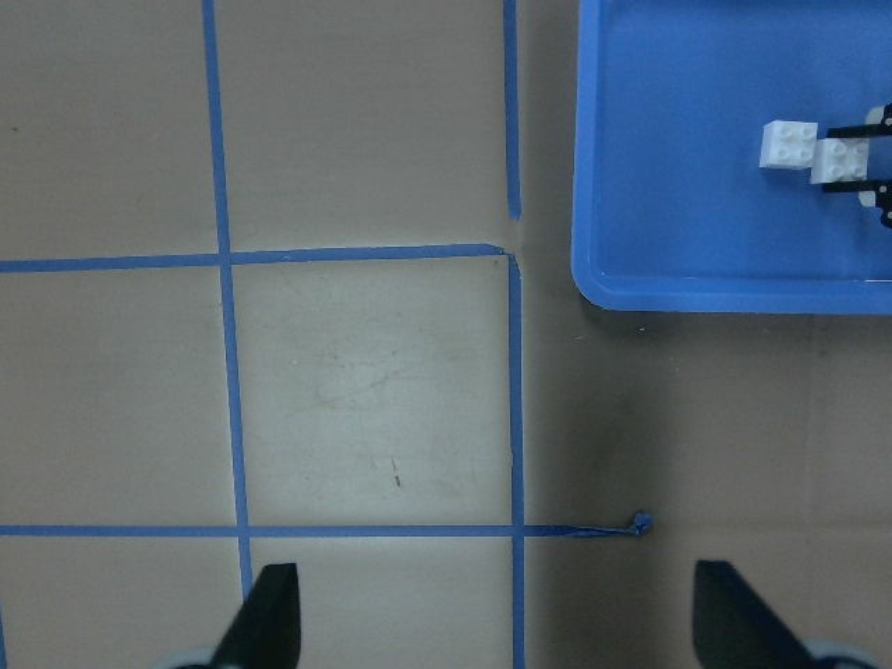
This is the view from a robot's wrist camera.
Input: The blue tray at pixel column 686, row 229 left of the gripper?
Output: no
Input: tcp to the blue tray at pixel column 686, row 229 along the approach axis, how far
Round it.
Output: 14 in from the fingertips.
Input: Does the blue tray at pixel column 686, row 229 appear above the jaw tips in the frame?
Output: Yes.
